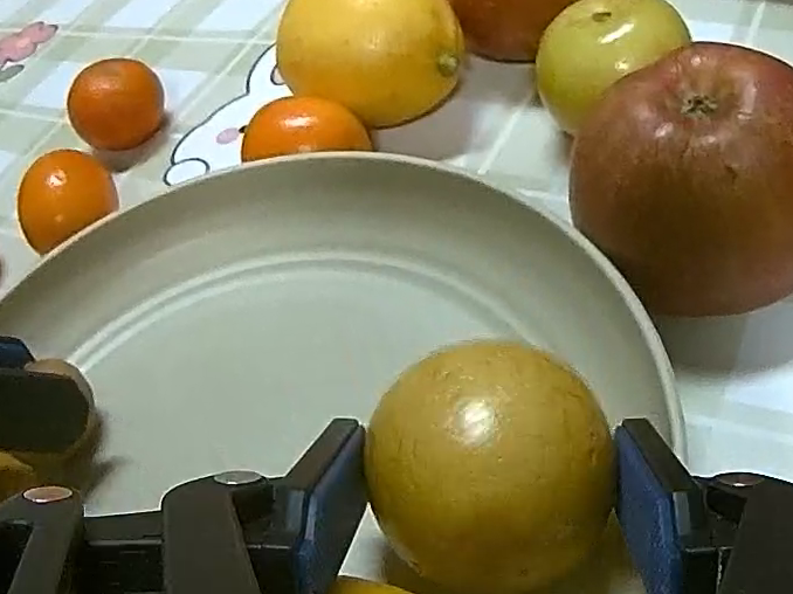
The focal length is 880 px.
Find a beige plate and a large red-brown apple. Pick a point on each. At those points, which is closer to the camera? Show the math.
Beige plate: pixel (248, 306), depth ≈ 23.3 cm
Large red-brown apple: pixel (703, 164), depth ≈ 18.2 cm
Compare the depths: 18.2 < 23.3
Closer: large red-brown apple
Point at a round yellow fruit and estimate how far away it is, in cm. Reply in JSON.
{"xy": [365, 38], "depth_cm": 25.7}
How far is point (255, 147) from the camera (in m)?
0.254
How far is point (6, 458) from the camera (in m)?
0.189
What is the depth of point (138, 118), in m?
0.301
